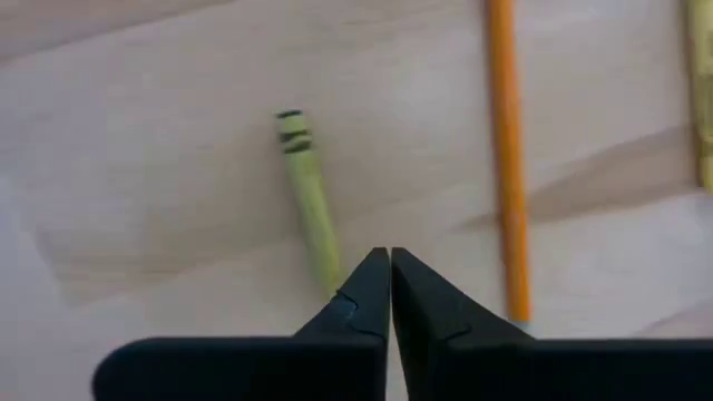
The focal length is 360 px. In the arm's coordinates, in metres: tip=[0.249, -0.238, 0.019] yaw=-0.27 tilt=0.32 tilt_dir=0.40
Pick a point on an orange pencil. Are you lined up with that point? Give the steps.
Orange pencil: at (507, 157)
Where the gripper would land: (371, 248)
Gap right in the image ≈ 0.050 m
Gap up in the image ≈ 0.033 m
Image right, in the arm's axes = (cos(yaw), sin(yaw)) = (cos(-0.27), sin(-0.27)) = (0.964, -0.267)
Image up, in the arm's axes = (-sin(yaw), cos(yaw)) = (0.267, 0.964)
Move = gap right * image right + gap up * image up = 0.050 * (0.964, -0.267) + 0.033 * (0.267, 0.964) = (0.057, 0.018) m
New position = tip + move = (0.249, -0.238) + (0.057, 0.018) = (0.306, -0.220) m
Length of the move = sqrt(0.057^2 + 0.018^2) = 0.060 m
Lined up (within 0.02 m)? 0.060 >= 0.02, so no
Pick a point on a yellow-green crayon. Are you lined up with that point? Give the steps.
Yellow-green crayon: at (309, 194)
Where the gripper would land: (371, 248)
Gap right in the image ≈ -0.022 m
Gap up in the image ≈ 0.021 m
Image right, in the arm's axes = (cos(yaw), sin(yaw)) = (cos(-0.27), sin(-0.27)) = (0.964, -0.267)
Image up, in the arm's axes = (-sin(yaw), cos(yaw)) = (0.267, 0.964)
Move = gap right * image right + gap up * image up = -0.022 * (0.964, -0.267) + 0.021 * (0.267, 0.964) = (-0.016, 0.026) m
New position = tip + move = (0.249, -0.238) + (-0.016, 0.026) = (0.233, -0.212) m
Length of the move = sqrt((-0.016)^2 + 0.026^2) = 0.031 m
Lined up (within 0.02 m)? 0.031 >= 0.02, so no
